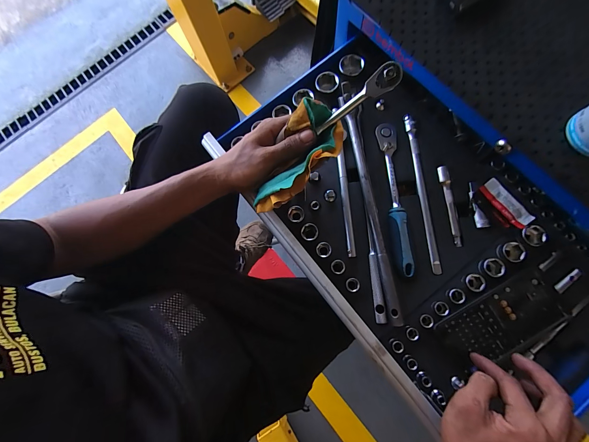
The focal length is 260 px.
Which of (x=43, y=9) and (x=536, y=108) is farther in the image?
(x=43, y=9)

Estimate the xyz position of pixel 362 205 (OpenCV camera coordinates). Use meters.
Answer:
(0.106, -0.024, 0.413)

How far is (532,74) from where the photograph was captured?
1.156 ft

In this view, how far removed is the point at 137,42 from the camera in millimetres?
1562

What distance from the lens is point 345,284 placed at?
1.235ft

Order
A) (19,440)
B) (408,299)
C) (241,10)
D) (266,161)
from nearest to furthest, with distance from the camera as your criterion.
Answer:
(19,440) < (266,161) < (408,299) < (241,10)

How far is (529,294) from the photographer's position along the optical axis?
0.35m

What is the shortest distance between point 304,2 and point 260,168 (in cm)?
165.9

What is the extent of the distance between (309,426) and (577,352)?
1.05 meters

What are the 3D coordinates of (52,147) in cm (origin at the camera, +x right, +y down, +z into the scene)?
(-136.3, -41.5, 149.0)

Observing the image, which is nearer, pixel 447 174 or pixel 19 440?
pixel 19 440

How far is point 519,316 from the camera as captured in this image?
347mm

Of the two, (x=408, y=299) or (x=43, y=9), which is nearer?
(x=408, y=299)

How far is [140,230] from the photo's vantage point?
372 millimetres

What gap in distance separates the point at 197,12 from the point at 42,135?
112.9 centimetres

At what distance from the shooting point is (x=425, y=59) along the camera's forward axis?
374mm

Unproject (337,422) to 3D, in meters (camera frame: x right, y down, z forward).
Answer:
(0.171, 0.810, 1.063)

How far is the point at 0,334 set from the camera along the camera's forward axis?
0.22 meters

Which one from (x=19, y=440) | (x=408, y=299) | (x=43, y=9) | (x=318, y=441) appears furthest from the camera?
(x=43, y=9)

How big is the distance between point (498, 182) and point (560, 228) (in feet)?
0.33

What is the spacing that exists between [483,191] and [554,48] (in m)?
0.20

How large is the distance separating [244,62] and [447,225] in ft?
5.04

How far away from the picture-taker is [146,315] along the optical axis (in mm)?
360
